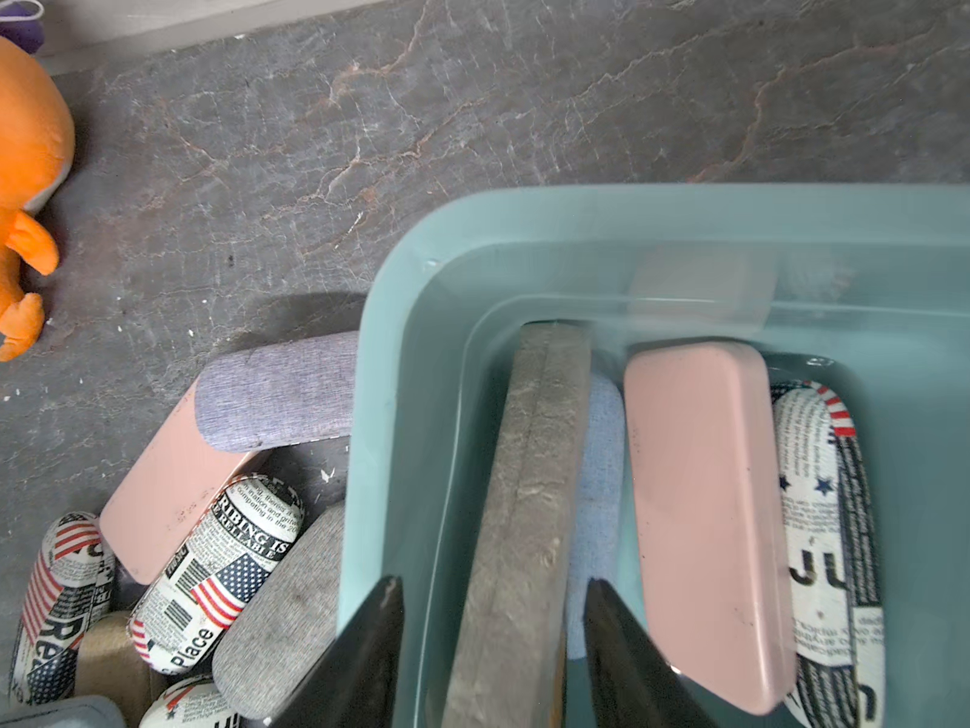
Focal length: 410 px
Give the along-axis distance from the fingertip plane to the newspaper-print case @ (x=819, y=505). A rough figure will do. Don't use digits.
eight centimetres
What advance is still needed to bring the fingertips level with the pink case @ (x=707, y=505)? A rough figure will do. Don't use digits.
nine centimetres
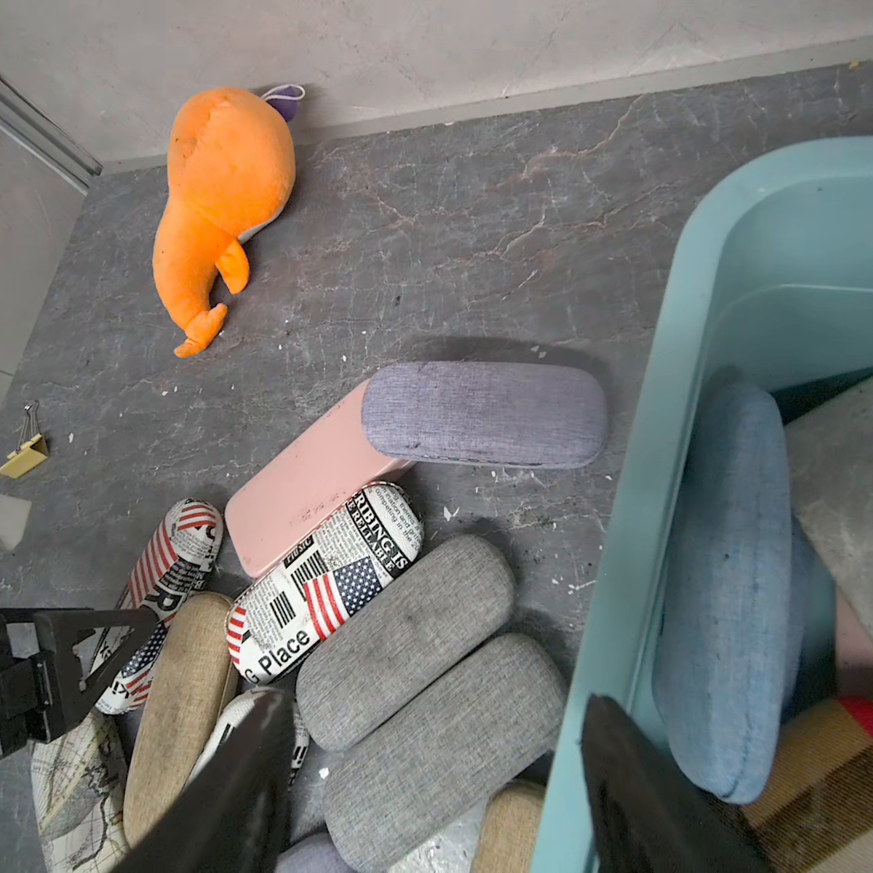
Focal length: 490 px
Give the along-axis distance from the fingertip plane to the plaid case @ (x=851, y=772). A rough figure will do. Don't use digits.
five centimetres
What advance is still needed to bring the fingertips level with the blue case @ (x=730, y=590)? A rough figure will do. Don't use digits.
eight centimetres
